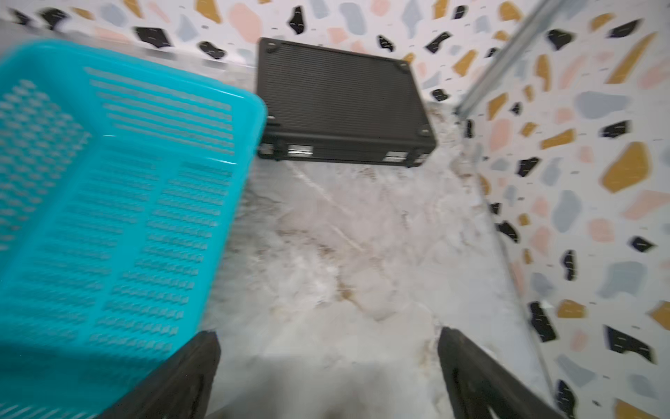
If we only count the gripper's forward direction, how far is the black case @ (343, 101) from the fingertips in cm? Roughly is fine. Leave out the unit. 35
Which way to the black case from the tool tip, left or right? right
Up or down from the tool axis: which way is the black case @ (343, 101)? up
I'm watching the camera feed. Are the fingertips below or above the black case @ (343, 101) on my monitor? below
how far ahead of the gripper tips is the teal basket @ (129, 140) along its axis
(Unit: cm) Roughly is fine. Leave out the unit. 27
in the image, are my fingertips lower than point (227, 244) yes
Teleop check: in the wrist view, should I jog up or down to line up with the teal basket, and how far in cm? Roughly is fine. 2 up
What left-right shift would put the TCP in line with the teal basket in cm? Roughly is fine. 29 to the left
